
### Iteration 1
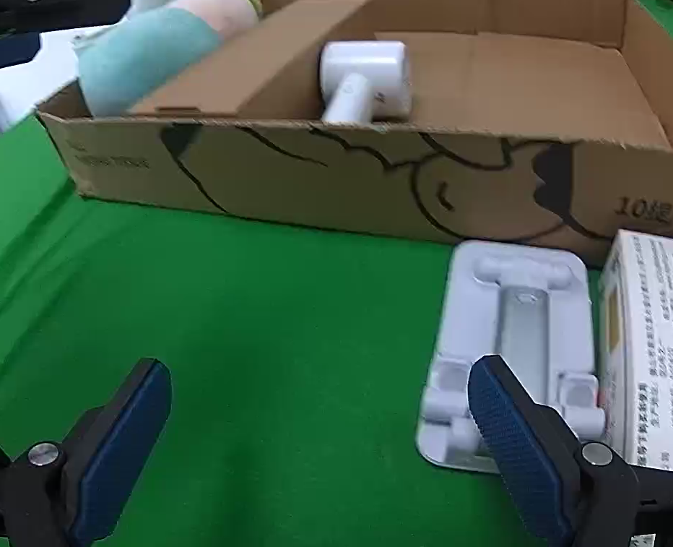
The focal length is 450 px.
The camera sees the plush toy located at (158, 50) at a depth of 10 inches.
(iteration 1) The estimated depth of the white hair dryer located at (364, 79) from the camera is 11 inches.
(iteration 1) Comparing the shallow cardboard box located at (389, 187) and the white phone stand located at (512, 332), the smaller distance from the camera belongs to the white phone stand.

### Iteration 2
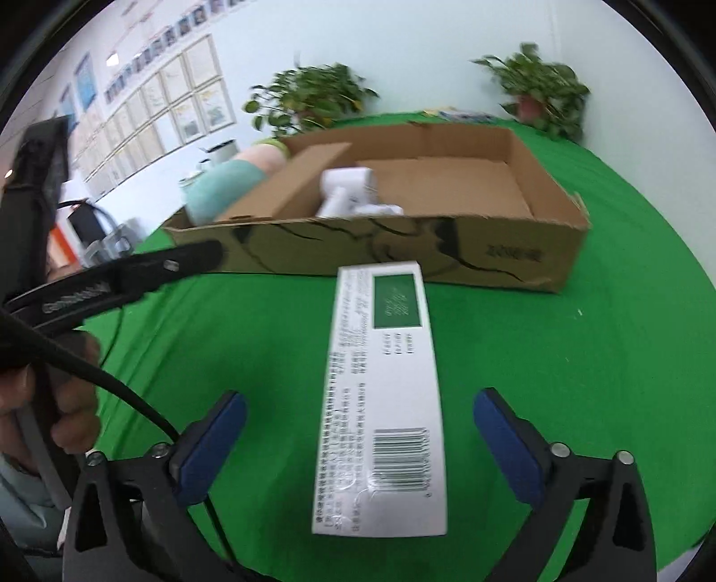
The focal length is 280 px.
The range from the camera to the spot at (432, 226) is 8 inches.
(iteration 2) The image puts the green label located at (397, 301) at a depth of 8 inches.
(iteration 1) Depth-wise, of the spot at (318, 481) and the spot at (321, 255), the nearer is the spot at (318, 481).
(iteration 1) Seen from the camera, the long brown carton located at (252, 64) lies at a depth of 11 inches.
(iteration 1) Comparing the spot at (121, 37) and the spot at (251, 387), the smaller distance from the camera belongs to the spot at (251, 387).
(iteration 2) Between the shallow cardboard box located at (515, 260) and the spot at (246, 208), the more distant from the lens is the spot at (246, 208).
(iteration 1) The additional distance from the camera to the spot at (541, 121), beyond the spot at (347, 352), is 4 inches.
